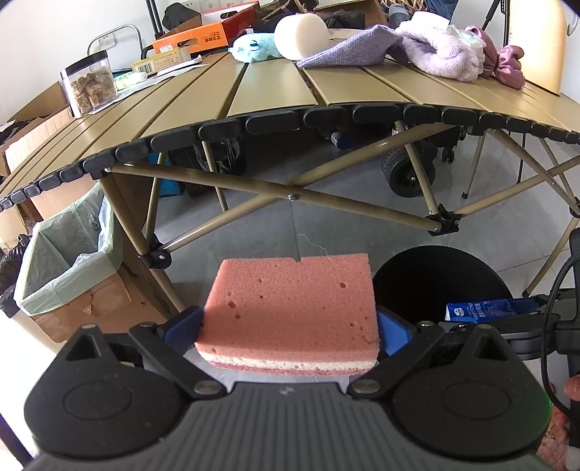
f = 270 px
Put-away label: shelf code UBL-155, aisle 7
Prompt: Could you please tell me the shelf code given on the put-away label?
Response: UBL-155

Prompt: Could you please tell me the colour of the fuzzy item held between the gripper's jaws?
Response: Pink

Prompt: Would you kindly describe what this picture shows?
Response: A black gripper holds a fuzzy pink item above a grey floor, in front of a slatted folding table with a jar, cloths and boxes on it and a lined bin to the left.

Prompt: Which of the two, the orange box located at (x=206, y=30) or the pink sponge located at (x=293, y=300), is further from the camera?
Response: The orange box

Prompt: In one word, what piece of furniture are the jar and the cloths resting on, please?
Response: Table

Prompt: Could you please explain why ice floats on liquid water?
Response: Ice floats because it is less dense than liquid water.

